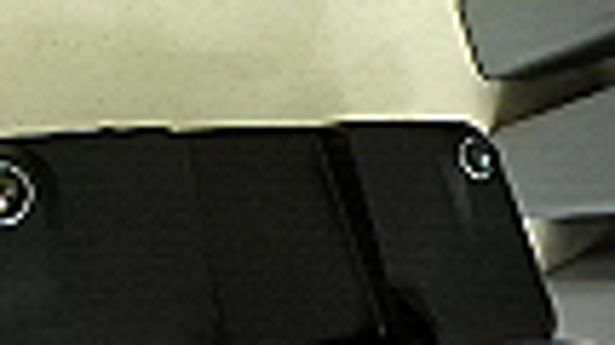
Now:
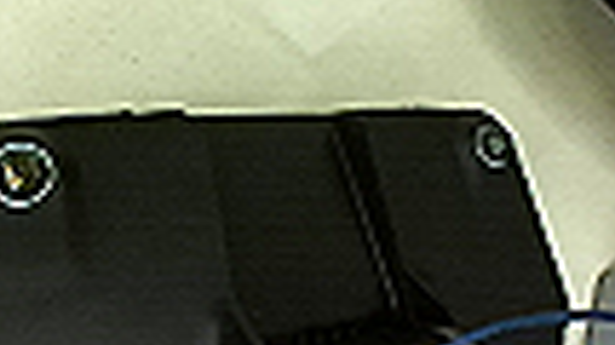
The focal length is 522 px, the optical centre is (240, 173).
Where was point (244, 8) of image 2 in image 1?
[147, 4]
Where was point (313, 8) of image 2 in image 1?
out of view
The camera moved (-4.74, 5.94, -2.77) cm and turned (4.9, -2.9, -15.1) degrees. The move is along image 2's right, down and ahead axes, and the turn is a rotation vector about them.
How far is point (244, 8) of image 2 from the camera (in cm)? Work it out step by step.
Match in image 1: (147, 4)
Lens distortion: small
Corrected for the turn = (147, 4) rotated by (-4.9, 2.9, 15.1) degrees = (216, 38)
Parallax in y = 38 - 8 = 30 px
Pixels from centre = 38 - 173 = -135 px
Depth = (focal length × move down - pixels from centre × move ahead) / parallax = (522 × 5.94 - (-135) × (-2.77)) / 30 = (3100.68 - 373.95) / 30 = 2726.73 / 30 = 90.9 cm
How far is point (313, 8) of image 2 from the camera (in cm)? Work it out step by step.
Match in image 1: out of view, so can't triangulate
Depth by eye ≈ 96.7 cm
